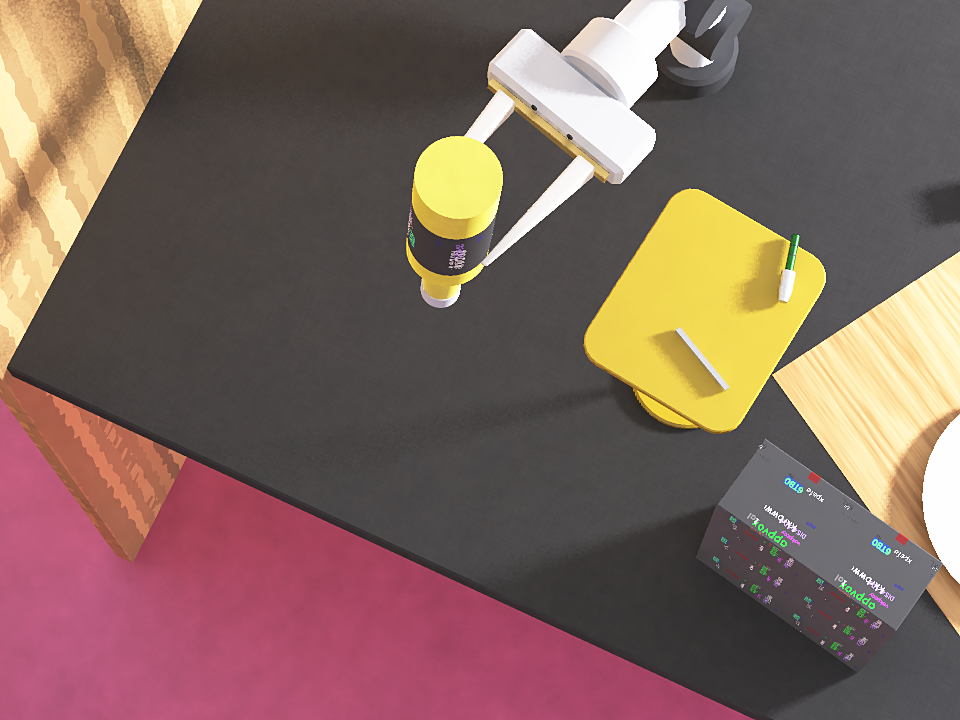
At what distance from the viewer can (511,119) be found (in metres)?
2.204

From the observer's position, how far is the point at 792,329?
1956 mm

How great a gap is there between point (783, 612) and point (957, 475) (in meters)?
0.185

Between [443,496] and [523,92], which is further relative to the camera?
[443,496]

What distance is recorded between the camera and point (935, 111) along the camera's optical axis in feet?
7.230

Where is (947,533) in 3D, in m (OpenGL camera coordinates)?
(0.374, -0.139, -2.096)

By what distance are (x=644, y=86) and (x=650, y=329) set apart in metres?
0.182

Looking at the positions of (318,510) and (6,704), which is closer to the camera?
(318,510)

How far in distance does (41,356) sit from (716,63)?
60.9 centimetres

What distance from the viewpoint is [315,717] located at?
2883 millimetres

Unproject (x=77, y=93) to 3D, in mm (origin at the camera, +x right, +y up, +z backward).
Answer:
(-310, 205, -2018)

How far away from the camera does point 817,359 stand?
214.7 cm

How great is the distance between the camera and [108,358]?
84.70 inches

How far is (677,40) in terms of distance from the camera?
214.6 centimetres

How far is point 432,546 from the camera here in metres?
2.109

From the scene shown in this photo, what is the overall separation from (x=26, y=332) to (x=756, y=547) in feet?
2.095

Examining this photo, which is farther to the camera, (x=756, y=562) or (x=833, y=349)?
(x=833, y=349)
